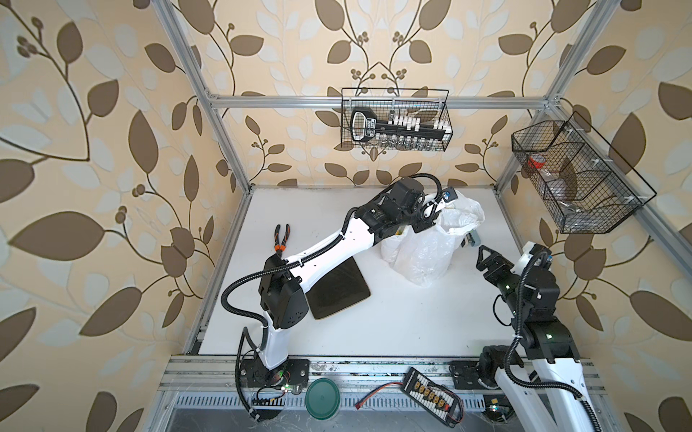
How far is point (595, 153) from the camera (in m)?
0.73
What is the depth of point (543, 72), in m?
0.87
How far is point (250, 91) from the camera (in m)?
0.93
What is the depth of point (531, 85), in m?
0.90
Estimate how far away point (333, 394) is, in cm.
63.3
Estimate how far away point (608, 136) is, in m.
0.72
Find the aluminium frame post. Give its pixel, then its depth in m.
(176, 28), 0.768 m
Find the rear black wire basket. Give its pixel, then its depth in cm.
(420, 125), 83.1 cm
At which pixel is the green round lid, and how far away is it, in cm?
(322, 395), 63.1 cm
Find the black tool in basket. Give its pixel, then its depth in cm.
(365, 127), 86.6 cm
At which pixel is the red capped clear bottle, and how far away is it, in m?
(537, 160), 0.895 m
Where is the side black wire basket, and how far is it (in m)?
(586, 189), 0.748 m
